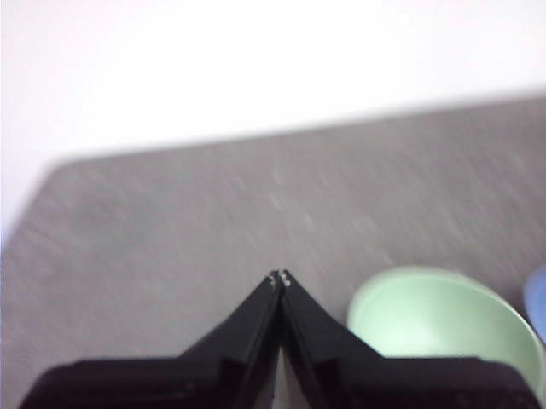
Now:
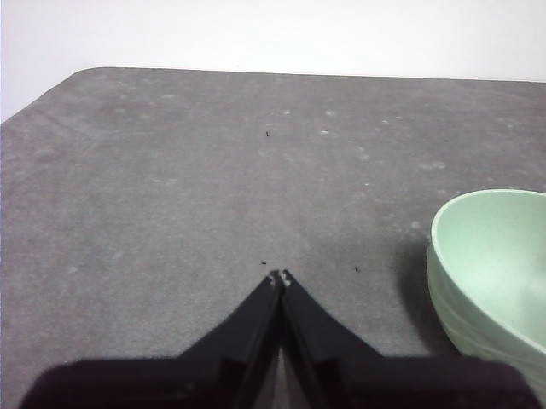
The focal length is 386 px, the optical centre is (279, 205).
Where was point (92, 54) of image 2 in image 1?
[61, 153]
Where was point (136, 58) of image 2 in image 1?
[101, 149]
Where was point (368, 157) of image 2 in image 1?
[313, 224]
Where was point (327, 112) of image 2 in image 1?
[278, 181]
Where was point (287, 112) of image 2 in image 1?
[244, 185]
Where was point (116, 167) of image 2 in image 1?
[107, 275]
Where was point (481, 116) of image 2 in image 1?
[404, 159]
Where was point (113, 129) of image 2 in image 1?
[97, 234]
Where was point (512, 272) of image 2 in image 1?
[416, 325]
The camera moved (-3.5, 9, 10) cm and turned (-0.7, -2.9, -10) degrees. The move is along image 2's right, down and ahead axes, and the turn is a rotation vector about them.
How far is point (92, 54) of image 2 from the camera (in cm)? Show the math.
In image 1: (61, 153)
Lens distortion: small
With the camera's turn undone = (61, 153) rotated by (0.7, 2.9, 10) degrees = (98, 115)
Shift in y = 115 - 54 = 61 px
Pixels from centre = 115 - 205 = -90 px
Depth = (focal length * move down - pixels from centre * move ahead) / shift = (386 * 9 - (-90) * 10) / 61 = (3474 - (-900)) / 61 = 4374 / 61 = 71.7 cm
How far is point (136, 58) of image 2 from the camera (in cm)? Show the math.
In image 1: (101, 149)
Lens distortion: small
With the camera's turn undone = (101, 149) rotated by (0.7, 2.9, 10) degrees = (136, 118)
Shift in y = 118 - 58 = 60 px
Pixels from centre = 118 - 205 = -87 px
Depth = (focal length * move down - pixels from centre * move ahead) / shift = (386 * 9 - (-87) * 10) / 60 = (3474 - (-870)) / 60 = 4344 / 60 = 72.4 cm
